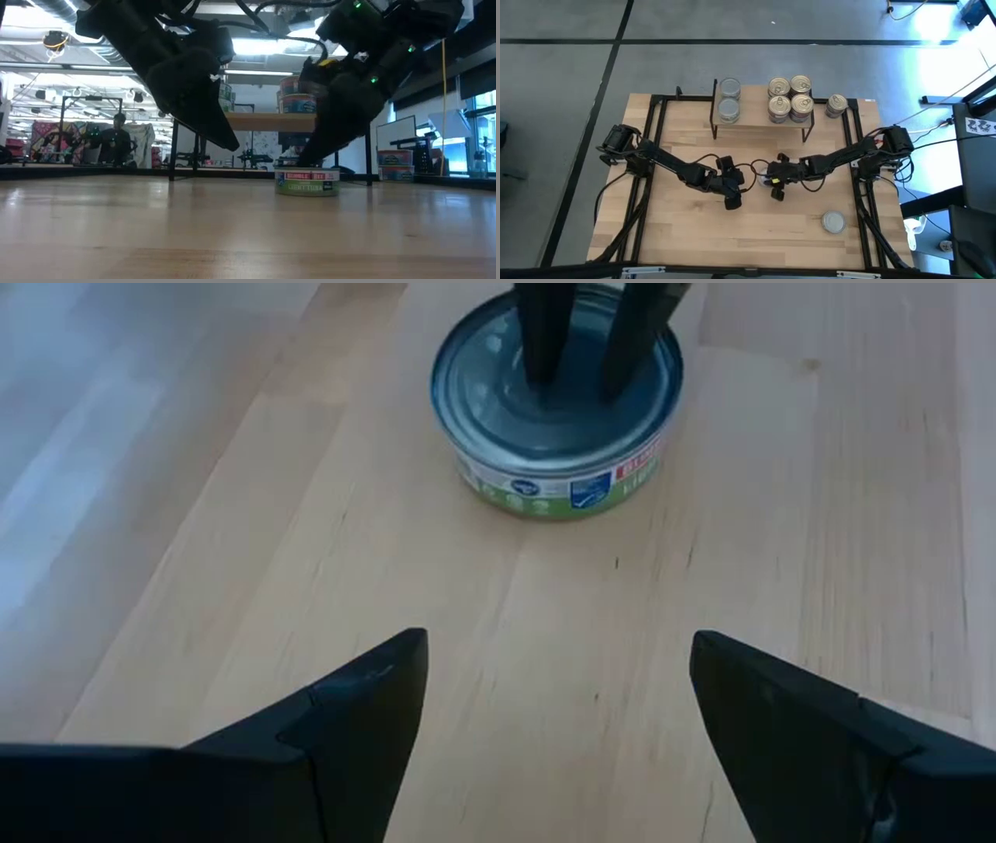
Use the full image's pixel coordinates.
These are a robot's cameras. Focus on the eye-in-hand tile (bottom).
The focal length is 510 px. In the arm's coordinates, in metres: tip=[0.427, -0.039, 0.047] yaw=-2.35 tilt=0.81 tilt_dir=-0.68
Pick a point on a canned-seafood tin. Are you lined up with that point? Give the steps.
Canned-seafood tin: pixel (557, 411)
Where the gripper would land if lowered straight down: (553, 703)
Offset right in the image ≈ 0.005 m
Offset up in the image ≈ 0.084 m
Image right, in the arm's axes = (cos(yaw), sin(yaw)) = (cos(-2.35), sin(-2.35)) = (-0.703, -0.711)
Image up, in the arm's axes = (-sin(yaw), cos(yaw)) = (0.711, -0.703)
Move = offset right × image right + offset up × image up = 0.005 × (-0.703, -0.711) + 0.084 × (0.711, -0.703) = (0.056, -0.063) m
New position = tip + move = (0.427, -0.039) + (0.056, -0.063) = (0.483, -0.102) m
Length of the move = √(0.056² + (-0.063)²) = 0.084 m
Lined up (within 0.02 m)? 0.084 ≥ 0.02, so no
